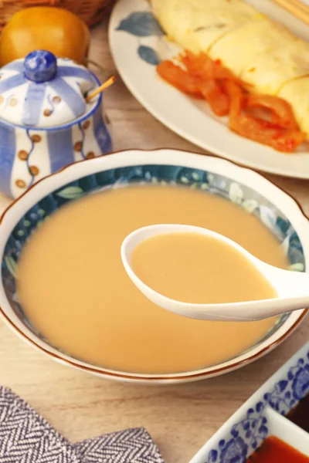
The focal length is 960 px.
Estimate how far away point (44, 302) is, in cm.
48.3
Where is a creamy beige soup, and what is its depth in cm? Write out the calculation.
Location: (108, 296)
Edges: (18, 280), (284, 266)
Size in the image = √((284 − 18)² + (280 − 266)²) = 266 px
Physical size ≈ 13.6 cm
Distance = focal length × physical size / size in the image = 960 × 13.6 / 266 = 49.1 cm
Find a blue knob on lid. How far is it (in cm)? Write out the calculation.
Location: (40, 66)
Edges: (25, 71), (56, 61)
Size in the image = √((56 − 25)² + (71 − 61)²) = 33 px
Physical size ≈ 1.8 cm
Distance = focal length × physical size / size in the image = 960 × 1.8 / 33 = 52.4 cm
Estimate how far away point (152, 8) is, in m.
0.719
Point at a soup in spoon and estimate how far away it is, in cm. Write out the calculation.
Location: (198, 269)
Edges: (132, 254), (274, 289)
Size in the image = √((274 − 132)² + (289 − 254)²) = 146 px
Physical size ≈ 7.0 cm
Distance = focal length × physical size / size in the image = 960 × 7.0 / 146 = 46.0 cm
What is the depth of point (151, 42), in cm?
68.7
